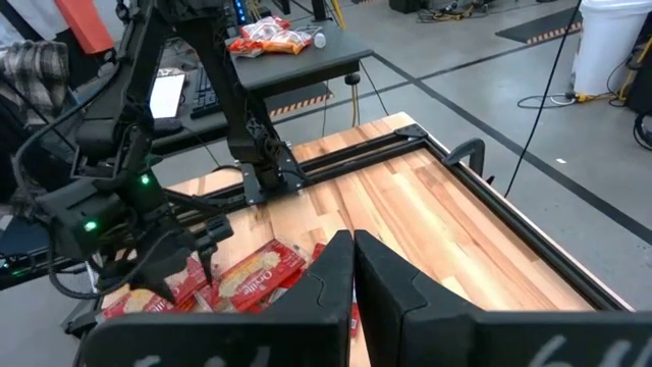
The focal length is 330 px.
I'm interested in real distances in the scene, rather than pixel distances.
The direct distance between pixel column 302, row 119 and pixel column 100, row 16 works out to 4.31 m.
The camera is separated from pixel column 100, row 16 by 4.91 m.
Pixel column 381, row 282 is at a depth of 0.07 m.
